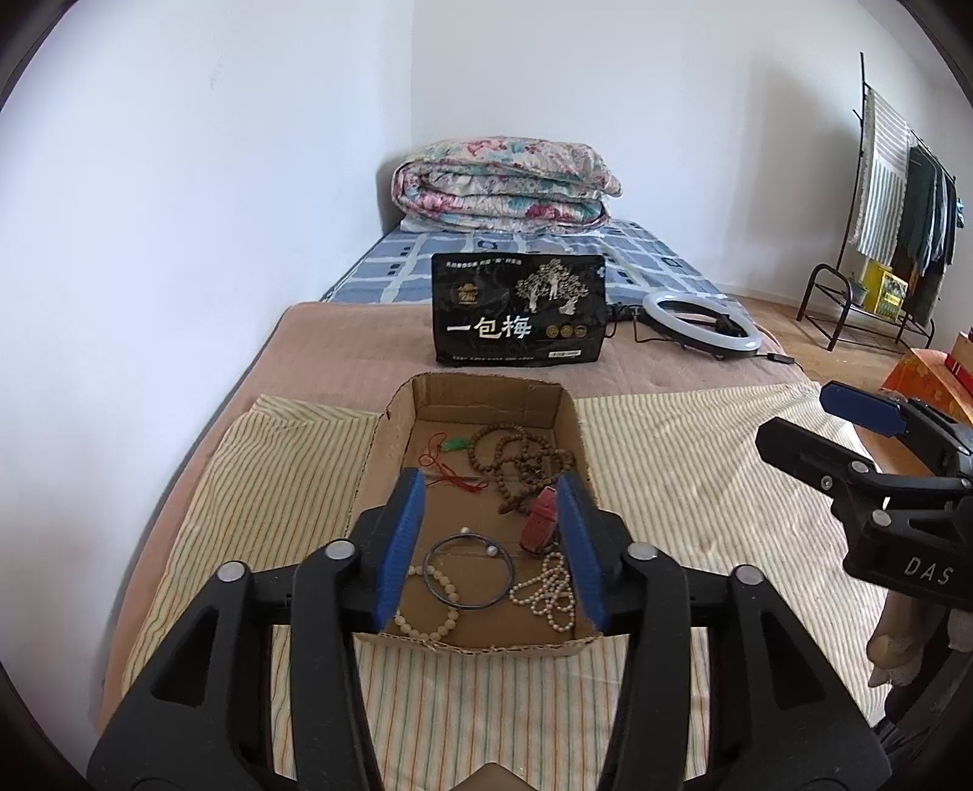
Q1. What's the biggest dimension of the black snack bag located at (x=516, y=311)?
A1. 23.9 centimetres.

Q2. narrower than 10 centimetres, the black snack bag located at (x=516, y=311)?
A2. No.

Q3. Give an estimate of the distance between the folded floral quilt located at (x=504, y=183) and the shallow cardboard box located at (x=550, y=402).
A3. 95.2 centimetres.

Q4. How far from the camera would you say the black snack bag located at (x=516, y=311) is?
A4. 49.2 centimetres.

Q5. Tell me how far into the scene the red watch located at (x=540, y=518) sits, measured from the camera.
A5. 25.9 centimetres.

